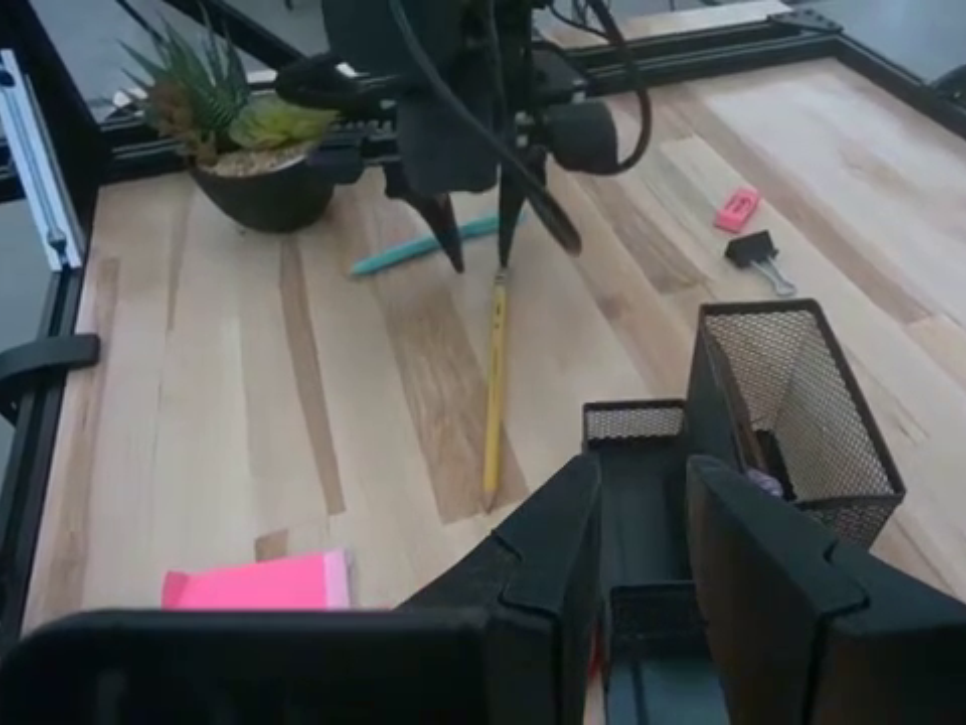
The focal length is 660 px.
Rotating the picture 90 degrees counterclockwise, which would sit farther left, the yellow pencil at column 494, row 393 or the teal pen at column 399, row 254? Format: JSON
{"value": "the teal pen"}
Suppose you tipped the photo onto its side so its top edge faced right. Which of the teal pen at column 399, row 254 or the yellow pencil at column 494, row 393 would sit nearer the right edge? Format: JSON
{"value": "the teal pen"}
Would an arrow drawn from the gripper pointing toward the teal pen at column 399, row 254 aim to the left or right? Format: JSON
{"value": "left"}
